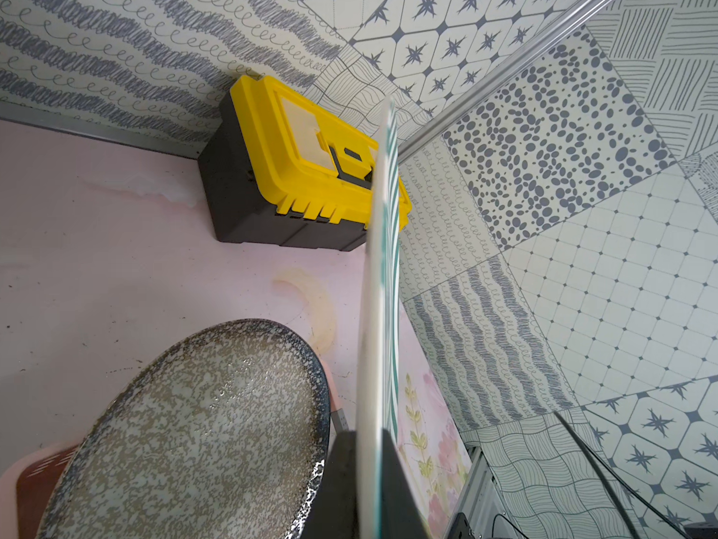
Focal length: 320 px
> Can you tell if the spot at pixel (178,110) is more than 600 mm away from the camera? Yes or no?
no
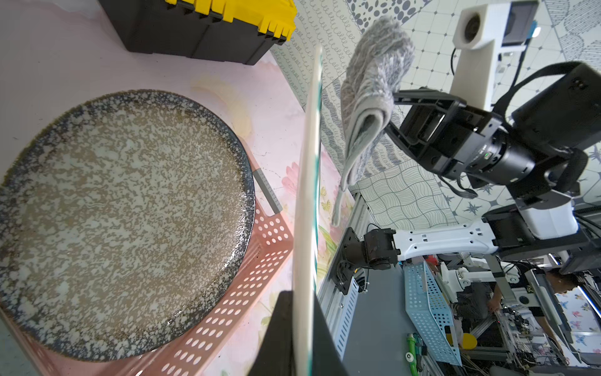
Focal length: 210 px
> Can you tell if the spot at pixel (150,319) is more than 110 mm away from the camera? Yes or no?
yes
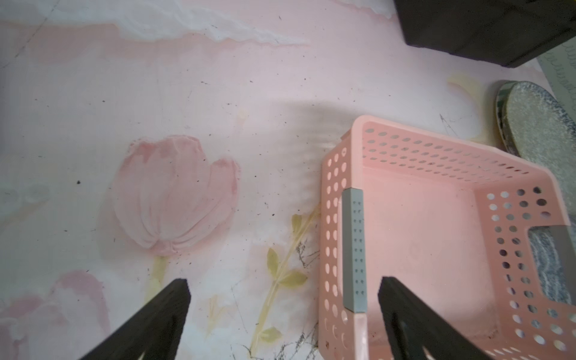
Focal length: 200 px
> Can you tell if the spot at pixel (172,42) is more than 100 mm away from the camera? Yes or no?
yes
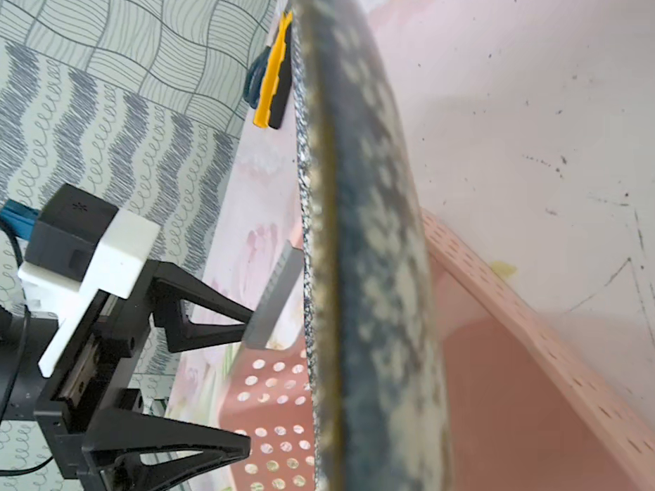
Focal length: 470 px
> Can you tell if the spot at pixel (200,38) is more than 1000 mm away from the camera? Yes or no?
no
